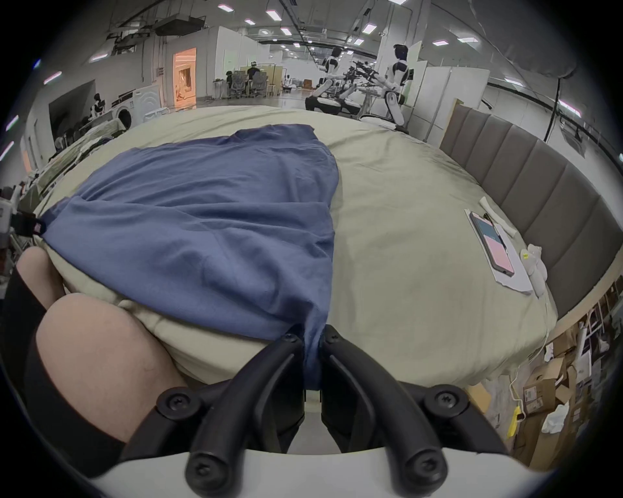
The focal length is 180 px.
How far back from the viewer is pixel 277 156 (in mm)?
286

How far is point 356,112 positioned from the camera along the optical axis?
389.7cm

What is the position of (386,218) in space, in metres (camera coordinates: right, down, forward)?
(0.103, -0.042, 0.240)

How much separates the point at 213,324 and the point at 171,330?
41 mm

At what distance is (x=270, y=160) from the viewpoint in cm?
27.3

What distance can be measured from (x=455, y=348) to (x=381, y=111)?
5.968 metres

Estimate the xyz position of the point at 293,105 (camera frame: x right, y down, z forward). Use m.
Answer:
(-0.494, -3.879, 4.008)

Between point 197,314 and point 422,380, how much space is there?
18.8cm

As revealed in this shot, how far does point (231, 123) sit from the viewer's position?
0.487 meters

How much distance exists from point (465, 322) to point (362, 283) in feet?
0.445

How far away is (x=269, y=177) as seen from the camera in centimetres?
23.5

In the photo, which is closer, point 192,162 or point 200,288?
point 200,288

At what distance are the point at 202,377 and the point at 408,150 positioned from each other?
806 mm

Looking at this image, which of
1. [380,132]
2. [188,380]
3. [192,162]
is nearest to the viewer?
[188,380]

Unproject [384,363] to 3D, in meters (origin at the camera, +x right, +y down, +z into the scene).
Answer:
(0.057, 0.089, 0.119)

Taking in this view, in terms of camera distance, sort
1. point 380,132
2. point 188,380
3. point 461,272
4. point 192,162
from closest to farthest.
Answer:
point 188,380
point 461,272
point 192,162
point 380,132

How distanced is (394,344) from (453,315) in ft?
0.288

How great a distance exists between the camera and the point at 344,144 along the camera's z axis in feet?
1.427

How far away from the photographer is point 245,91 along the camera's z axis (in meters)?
4.712

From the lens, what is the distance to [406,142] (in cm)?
68.8

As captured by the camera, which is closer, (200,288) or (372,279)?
(200,288)

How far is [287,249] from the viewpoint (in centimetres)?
15.9

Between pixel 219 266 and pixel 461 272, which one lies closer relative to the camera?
pixel 219 266
